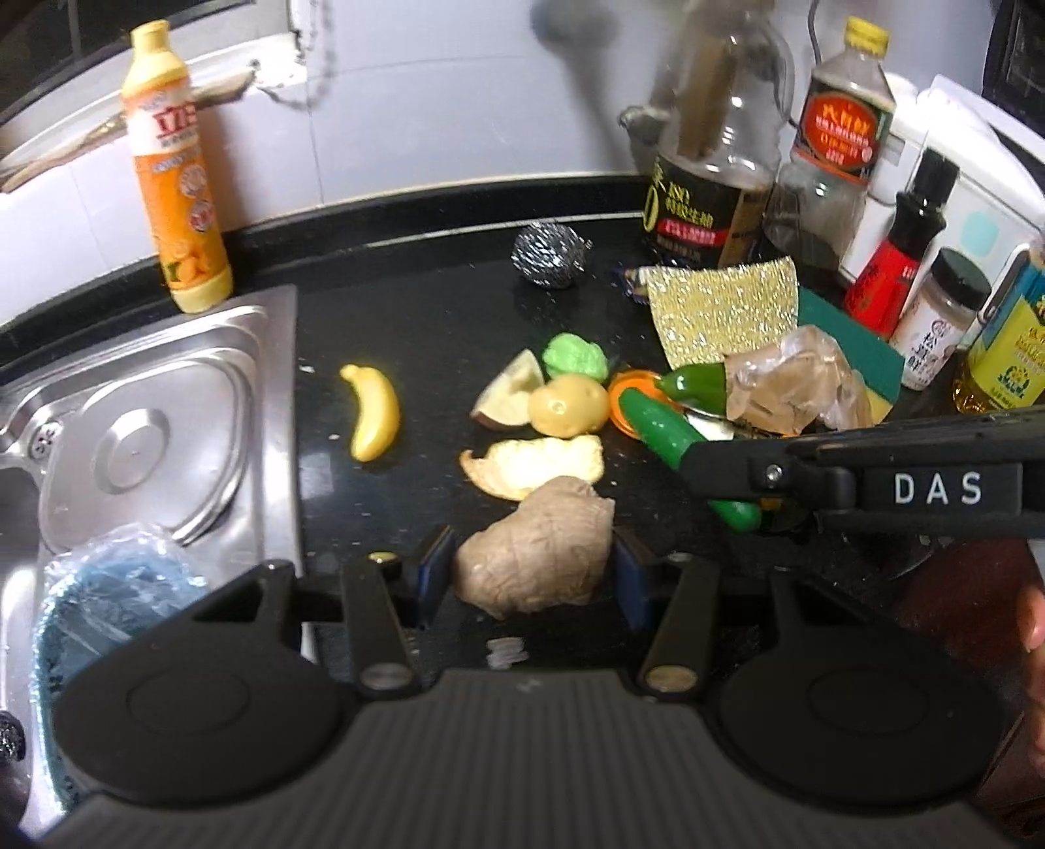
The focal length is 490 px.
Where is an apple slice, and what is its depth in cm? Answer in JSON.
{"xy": [502, 408], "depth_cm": 26.0}
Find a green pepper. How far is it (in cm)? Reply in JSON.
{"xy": [698, 384], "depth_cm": 25.9}
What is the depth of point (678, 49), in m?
0.298
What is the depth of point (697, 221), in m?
0.346
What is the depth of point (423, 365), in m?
0.308
